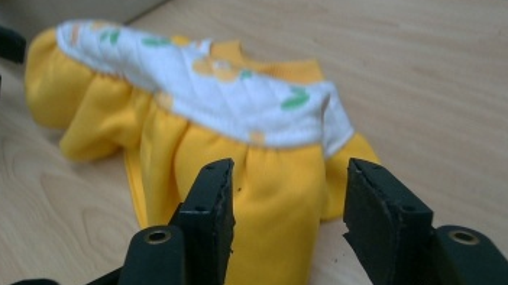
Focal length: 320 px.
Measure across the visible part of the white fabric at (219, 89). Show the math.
True size ≈ 20.0 cm
Opposite edges: (56, 33), (350, 134)
Size in the image = √((350 - 56)² + (134 - 33)²) = 311 px
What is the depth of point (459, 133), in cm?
19.2
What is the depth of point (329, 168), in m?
0.176
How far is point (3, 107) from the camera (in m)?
0.289
